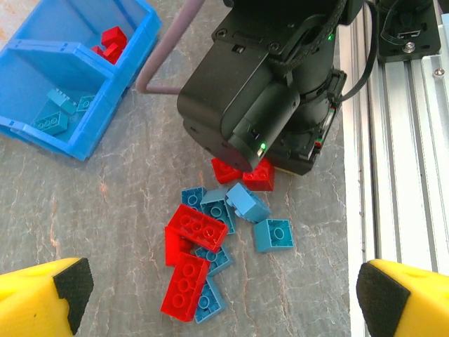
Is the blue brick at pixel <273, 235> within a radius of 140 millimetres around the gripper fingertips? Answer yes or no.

No

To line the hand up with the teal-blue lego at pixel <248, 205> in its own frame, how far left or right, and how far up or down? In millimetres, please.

Right: 25 millimetres and down: 87 millimetres

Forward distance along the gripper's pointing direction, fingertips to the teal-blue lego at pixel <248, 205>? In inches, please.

6.8 inches

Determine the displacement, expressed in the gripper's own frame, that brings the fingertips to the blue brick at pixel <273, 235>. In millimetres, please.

Right: 55 millimetres, down: 127 millimetres and forward: 175 millimetres

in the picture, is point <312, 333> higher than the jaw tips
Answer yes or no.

No

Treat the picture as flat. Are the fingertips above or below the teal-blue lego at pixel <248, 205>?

Below

